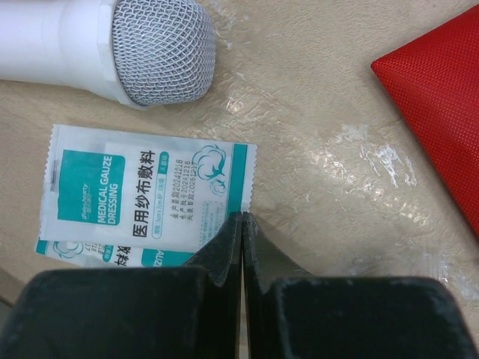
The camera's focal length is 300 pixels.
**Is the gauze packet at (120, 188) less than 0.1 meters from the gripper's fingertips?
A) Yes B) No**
A)

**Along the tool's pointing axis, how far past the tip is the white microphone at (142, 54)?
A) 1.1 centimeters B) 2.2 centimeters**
B)

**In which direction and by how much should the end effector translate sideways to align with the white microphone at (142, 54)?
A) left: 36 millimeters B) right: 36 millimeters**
A)

